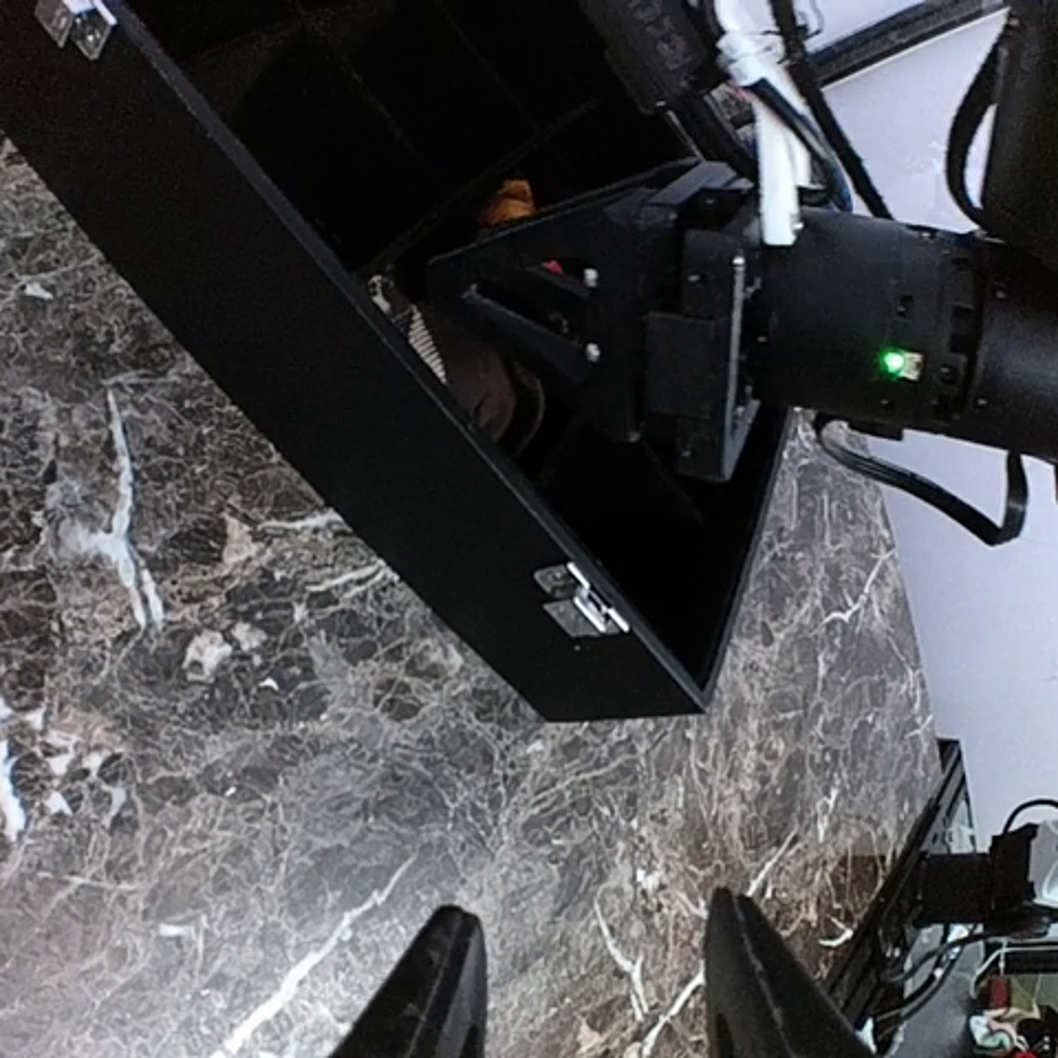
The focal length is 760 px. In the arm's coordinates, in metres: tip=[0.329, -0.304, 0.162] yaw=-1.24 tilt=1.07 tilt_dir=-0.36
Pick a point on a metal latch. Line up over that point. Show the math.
Metal latch: pixel (585, 616)
Spot straight below the gripper: (199, 838)
Gap right in the image ≈ 0.082 m
Gap up in the image ≈ 0.069 m
Image right, in the arm's axes = (cos(yaw), sin(yaw)) = (cos(-1.24), sin(-1.24)) = (0.325, -0.946)
Image up, in the arm's axes = (-sin(yaw), cos(yaw)) = (0.946, 0.325)
Move = gap right × image right + gap up × image up = 0.082 × (0.325, -0.946) + 0.069 × (0.946, 0.325) = (0.092, -0.055) m
New position = tip + move = (0.329, -0.304) + (0.092, -0.055) = (0.421, -0.359) m
Length of the move = √(0.092² + (-0.055)²) = 0.107 m
Lined up before moving (within 0.02 m)? 0.107 ≥ 0.02, so no
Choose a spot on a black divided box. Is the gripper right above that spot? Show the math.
Black divided box: pixel (325, 98)
Spot straight below the gripper: (199, 838)
Gap right in the image ≈ -0.016 m, after correcting for the viewing angle (in raw pixels, the point is right of the landing spot)
Gap up in the image ≈ 0.234 m
Image right, in the arm's axes = (cos(yaw), sin(yaw)) = (cos(-1.24), sin(-1.24)) = (0.325, -0.946)
Image up, in the arm's axes = (-sin(yaw), cos(yaw)) = (0.946, 0.325)
Move = gap right × image right + gap up × image up = -0.016 × (0.325, -0.946) + 0.234 × (0.946, 0.325) = (0.216, 0.091) m
New position = tip + move = (0.329, -0.304) + (0.216, 0.091) = (0.545, -0.213) m
Length of the move = √(0.216² + 0.091²) = 0.234 m
Lined up (within 0.02 m)? 0.234 ≥ 0.02, so no
